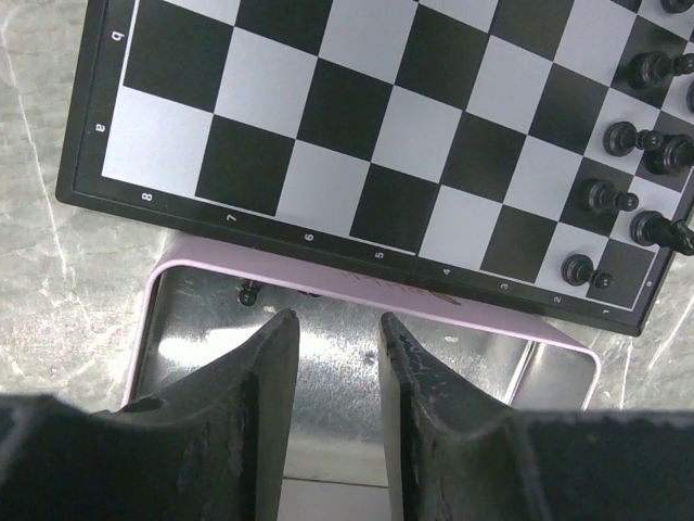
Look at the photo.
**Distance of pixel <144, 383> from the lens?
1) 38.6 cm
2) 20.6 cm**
2)

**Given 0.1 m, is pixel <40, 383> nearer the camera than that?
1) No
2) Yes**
1)

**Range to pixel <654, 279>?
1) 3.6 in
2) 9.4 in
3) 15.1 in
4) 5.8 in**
2)

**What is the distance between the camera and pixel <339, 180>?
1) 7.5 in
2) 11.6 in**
1)

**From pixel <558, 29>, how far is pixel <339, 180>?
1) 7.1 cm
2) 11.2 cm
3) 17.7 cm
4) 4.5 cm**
2)

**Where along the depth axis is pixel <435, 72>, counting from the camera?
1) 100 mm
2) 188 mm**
2)

